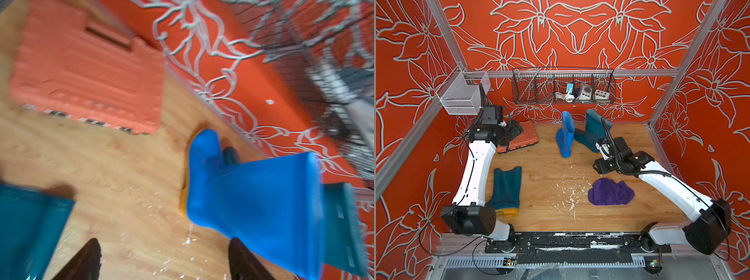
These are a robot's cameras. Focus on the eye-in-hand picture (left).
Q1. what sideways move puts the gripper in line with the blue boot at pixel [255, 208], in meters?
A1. Just about 0.163 meters right.

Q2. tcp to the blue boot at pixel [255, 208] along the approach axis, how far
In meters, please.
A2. 0.164 meters.

